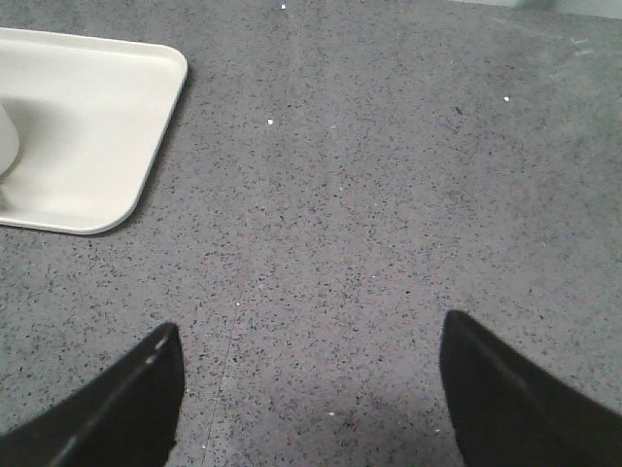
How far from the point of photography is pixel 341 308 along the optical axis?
338mm

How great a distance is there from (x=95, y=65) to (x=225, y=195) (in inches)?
8.13

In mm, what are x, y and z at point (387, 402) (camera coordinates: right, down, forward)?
(50, 114, 304)

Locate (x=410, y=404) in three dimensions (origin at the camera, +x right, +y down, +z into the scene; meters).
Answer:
(0.065, 0.115, 0.304)

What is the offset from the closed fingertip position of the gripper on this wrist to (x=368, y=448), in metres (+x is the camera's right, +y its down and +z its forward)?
(0.033, 0.103, 0.172)

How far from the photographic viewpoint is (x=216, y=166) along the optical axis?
0.406m

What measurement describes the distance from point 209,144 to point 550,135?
31.1 centimetres

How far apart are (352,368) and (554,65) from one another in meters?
0.393

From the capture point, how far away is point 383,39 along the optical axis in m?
0.517

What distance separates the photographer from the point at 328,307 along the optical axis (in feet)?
1.108

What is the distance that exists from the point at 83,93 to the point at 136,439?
43.3 centimetres

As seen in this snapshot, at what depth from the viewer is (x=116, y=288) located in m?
0.340

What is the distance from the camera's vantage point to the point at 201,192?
1.282 feet

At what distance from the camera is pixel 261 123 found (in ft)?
1.438

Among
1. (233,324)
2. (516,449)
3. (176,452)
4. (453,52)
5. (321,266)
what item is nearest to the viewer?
(516,449)

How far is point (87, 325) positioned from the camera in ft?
1.062

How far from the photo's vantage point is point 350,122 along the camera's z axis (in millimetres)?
444

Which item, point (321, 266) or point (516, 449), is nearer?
point (516, 449)

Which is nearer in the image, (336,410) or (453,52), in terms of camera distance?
(336,410)

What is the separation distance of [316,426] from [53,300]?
0.198m

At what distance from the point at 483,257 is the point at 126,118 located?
327 mm

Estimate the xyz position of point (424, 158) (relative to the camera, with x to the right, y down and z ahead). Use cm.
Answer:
(10.2, -5.6, 42.2)

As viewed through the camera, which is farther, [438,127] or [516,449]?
[438,127]

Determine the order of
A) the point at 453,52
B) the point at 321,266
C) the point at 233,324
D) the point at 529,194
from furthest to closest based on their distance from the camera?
the point at 453,52 > the point at 529,194 > the point at 321,266 > the point at 233,324

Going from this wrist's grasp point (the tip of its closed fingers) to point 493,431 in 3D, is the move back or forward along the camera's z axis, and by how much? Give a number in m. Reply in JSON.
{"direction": "back", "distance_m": 0.029}

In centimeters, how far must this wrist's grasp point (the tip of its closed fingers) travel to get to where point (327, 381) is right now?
20.5

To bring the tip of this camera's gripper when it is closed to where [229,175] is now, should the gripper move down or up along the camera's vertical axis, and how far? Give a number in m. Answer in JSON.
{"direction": "up", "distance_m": 0.071}
